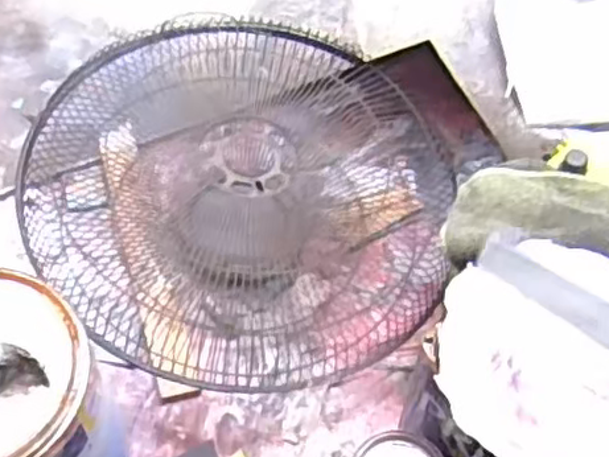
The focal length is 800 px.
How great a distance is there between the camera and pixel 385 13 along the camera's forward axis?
1.98 metres

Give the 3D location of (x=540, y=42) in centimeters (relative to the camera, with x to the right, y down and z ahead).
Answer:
(53.7, -42.4, 193.2)

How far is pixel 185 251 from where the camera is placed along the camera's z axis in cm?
80.6

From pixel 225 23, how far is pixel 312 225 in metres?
0.24

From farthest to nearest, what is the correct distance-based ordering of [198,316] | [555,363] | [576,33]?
1. [576,33]
2. [198,316]
3. [555,363]

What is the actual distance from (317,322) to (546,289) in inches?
17.17

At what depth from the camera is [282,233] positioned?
32.87 inches

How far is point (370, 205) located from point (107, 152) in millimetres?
290

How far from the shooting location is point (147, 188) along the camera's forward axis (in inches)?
33.74

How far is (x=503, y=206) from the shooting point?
0.62 m

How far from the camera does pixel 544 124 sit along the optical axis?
6.041 feet

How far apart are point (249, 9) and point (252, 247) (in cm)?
128.7

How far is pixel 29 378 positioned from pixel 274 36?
0.50 metres

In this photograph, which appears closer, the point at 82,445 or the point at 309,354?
the point at 82,445

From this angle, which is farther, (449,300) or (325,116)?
(325,116)

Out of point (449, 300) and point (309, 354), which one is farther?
point (309, 354)

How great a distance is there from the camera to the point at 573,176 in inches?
24.86

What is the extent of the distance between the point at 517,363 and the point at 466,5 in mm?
1662

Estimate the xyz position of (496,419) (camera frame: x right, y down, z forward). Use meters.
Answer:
(0.114, 0.115, 0.490)

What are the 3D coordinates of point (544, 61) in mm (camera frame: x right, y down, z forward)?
(539, -376, 1903)

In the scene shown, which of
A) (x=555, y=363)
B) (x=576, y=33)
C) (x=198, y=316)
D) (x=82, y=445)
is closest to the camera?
(x=555, y=363)

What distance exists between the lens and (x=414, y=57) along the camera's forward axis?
0.95m

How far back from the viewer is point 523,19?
6.434 ft
